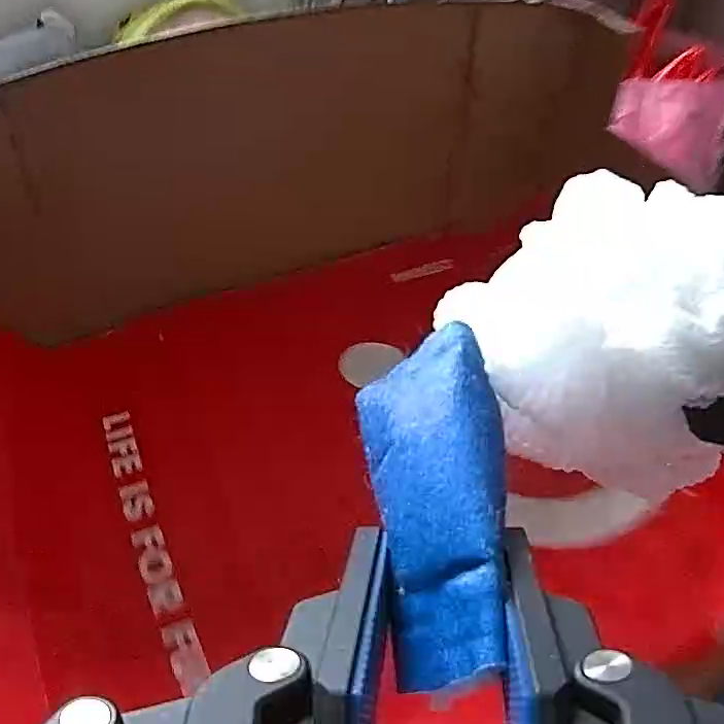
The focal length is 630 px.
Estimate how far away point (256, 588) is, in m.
0.212
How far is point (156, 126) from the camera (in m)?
0.223
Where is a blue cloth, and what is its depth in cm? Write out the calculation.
Location: (434, 442)
Edges: (381, 516), (504, 497)
Apparent size = √((504 - 381)² + (516 - 497)²) = 124 px
True size ≈ 2.3 cm
Depth = focal length · true size / apparent size = 630 · 2.3 / 124 = 11.7 cm
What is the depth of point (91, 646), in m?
0.182
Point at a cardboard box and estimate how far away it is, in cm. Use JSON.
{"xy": [73, 200], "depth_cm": 22.5}
